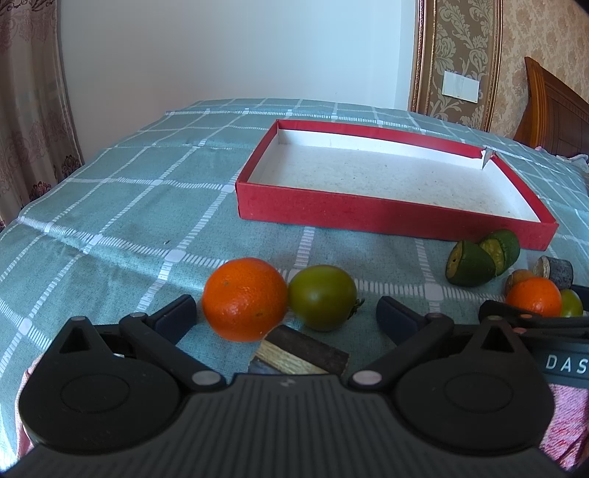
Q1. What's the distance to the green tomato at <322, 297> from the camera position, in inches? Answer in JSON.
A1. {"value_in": 5.0}

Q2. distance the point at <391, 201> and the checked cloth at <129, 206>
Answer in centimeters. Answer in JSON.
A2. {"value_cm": 23.7}

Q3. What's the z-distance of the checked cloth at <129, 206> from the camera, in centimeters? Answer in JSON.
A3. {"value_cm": 24.0}

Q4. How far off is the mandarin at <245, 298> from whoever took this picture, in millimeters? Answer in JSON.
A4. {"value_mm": 120}

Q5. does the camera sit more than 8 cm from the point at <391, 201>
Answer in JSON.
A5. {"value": true}

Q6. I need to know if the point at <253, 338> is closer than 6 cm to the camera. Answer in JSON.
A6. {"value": false}

